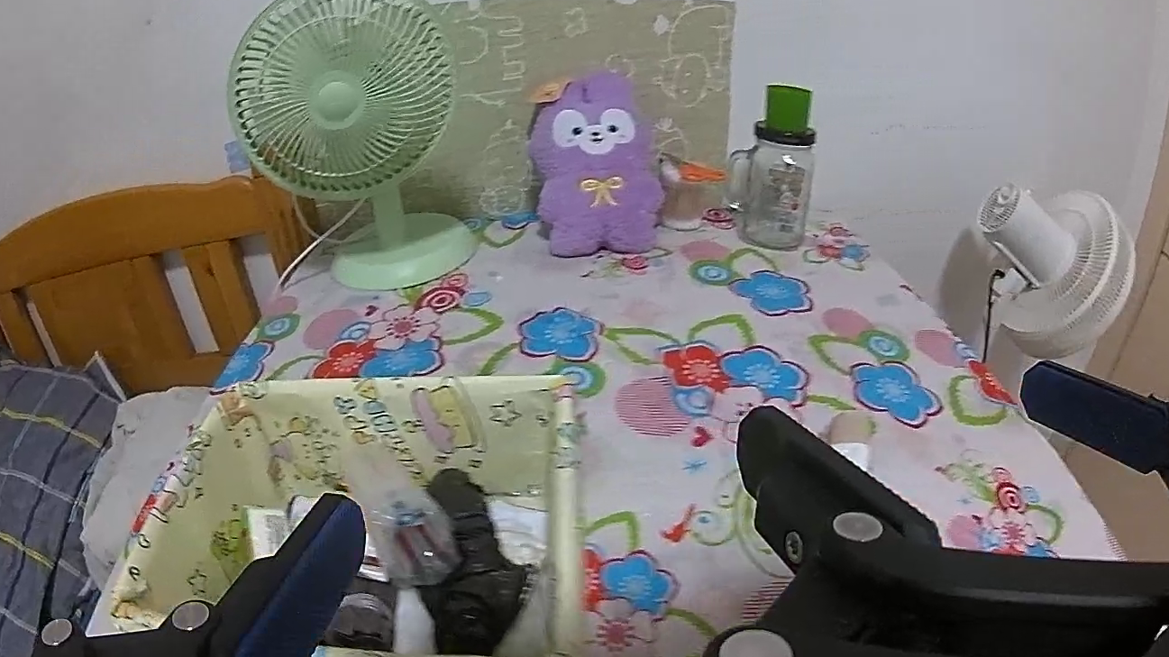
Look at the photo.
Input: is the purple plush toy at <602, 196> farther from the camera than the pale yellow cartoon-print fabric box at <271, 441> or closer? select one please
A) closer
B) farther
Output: B)
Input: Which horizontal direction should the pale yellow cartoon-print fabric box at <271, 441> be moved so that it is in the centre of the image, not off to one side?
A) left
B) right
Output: B)
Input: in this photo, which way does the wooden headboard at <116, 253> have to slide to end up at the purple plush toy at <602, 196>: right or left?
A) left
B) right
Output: B)
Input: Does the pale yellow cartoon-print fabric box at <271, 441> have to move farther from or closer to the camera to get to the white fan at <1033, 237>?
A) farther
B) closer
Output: A)
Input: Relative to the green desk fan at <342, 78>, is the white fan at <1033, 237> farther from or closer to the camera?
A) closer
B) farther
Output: B)
